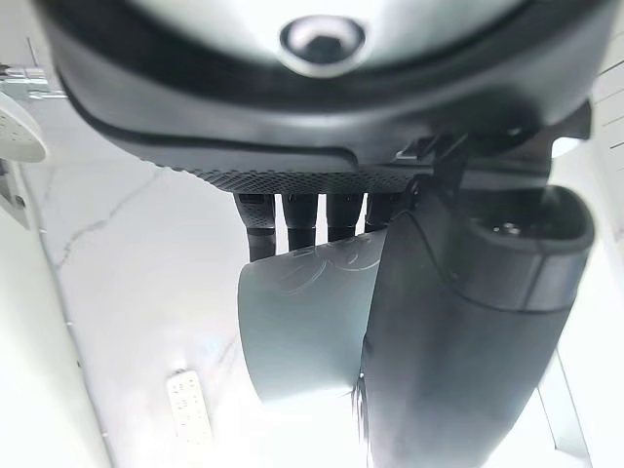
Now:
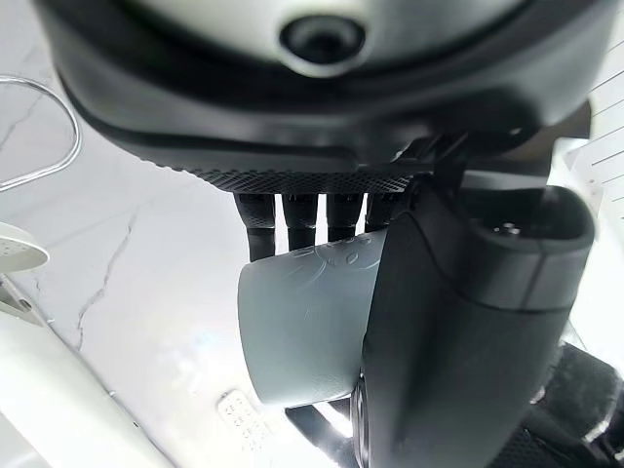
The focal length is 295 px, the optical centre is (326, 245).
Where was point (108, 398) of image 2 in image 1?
[64, 327]
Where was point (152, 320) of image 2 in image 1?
[138, 268]
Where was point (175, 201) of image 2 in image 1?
hidden
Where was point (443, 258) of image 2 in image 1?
on the gripper
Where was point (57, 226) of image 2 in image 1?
[87, 149]
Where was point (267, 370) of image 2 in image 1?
moved
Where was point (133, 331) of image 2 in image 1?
[115, 271]
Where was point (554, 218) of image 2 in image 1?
on the gripper
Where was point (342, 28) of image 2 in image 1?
moved
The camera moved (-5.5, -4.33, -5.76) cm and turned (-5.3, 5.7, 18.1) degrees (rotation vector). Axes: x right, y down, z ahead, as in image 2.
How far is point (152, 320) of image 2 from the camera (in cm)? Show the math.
Same point in image 1: (138, 268)
Lens distortion: small
Without the rotation = (138, 268) rotated by (5.3, -5.7, -18.1) degrees = (111, 307)
Disparity in x = 111 - 152 = -41 px
Pixels from centre = 111 - 326 = -215 px
Depth = (focal length · move right - pixels from centre · move ahead) / disparity = (295 · (-5.5) - (-215) · (-5.76)) / (-41) = (-1622.5 - 1238.4) / (-41) = -2860.9 / (-41) = 69.8 cm
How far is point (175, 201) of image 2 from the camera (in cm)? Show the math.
Same point in image 1: hidden, so can't triangulate
Estimated depth ≈ 78.5 cm
